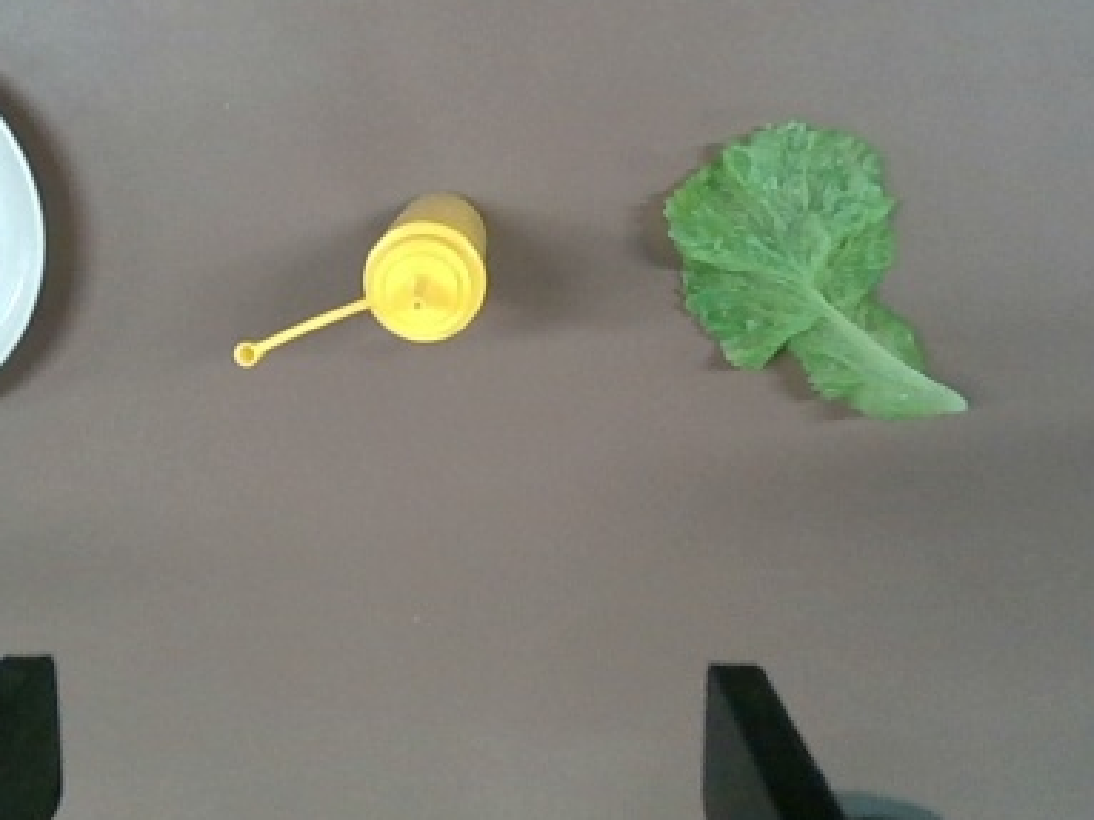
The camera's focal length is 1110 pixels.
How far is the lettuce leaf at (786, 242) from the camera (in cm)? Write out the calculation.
Real size ≈ 14.0 cm
Edge pixels: (749, 136), (842, 400)
Apparent size = √((842 - 749)² + (400 - 136)²) = 280 px
Depth = focal length × real size / apparent size = 1110 × 14.0 / 280 = 55.5 cm
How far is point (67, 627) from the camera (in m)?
0.61
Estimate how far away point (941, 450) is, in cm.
57.9
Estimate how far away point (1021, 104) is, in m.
0.55
